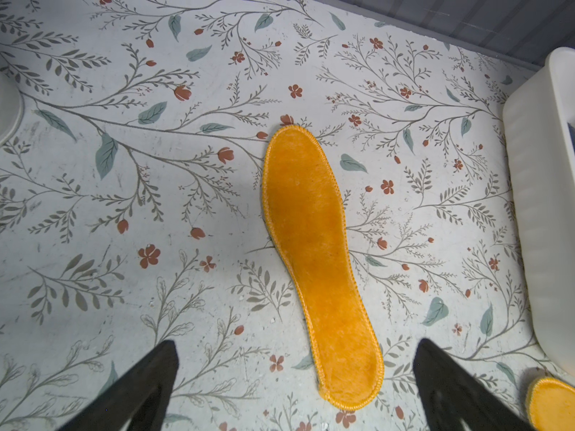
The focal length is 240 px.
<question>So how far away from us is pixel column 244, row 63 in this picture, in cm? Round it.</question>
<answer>It's about 27 cm away.</answer>
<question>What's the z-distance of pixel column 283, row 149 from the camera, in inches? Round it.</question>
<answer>Close to 10 in.</answer>
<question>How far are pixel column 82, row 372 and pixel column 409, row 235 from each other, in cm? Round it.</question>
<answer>That's roughly 29 cm.</answer>
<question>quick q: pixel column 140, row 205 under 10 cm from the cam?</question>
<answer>Nope.</answer>
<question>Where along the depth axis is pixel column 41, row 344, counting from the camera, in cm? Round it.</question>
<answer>Estimated at 17 cm.</answer>
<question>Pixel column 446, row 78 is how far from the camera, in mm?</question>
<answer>Looks like 331 mm.</answer>
